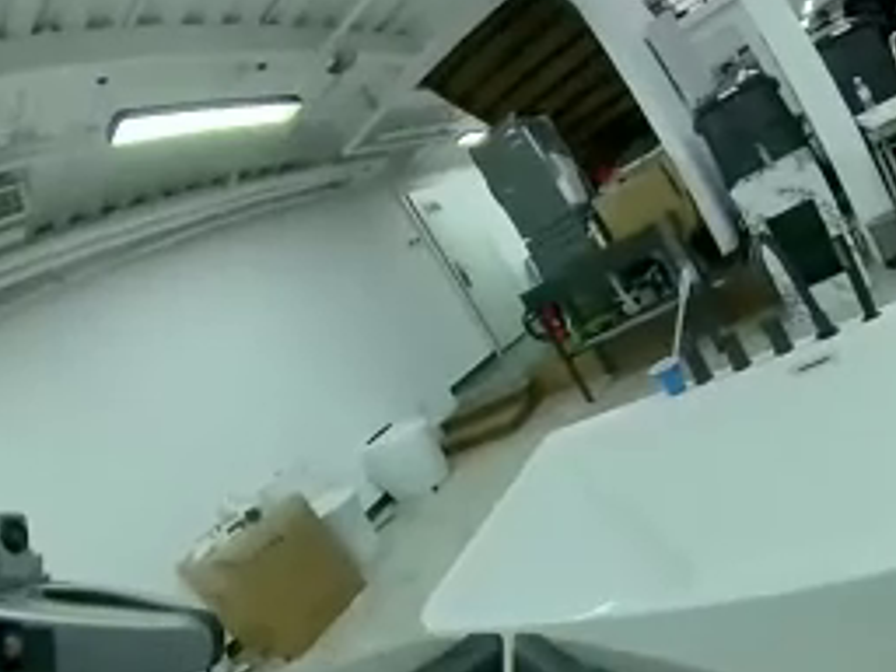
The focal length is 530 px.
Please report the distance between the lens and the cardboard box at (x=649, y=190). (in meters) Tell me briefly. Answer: Close to 3.002 metres.
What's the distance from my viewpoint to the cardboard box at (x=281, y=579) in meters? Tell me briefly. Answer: Somewhere near 2.384 metres.
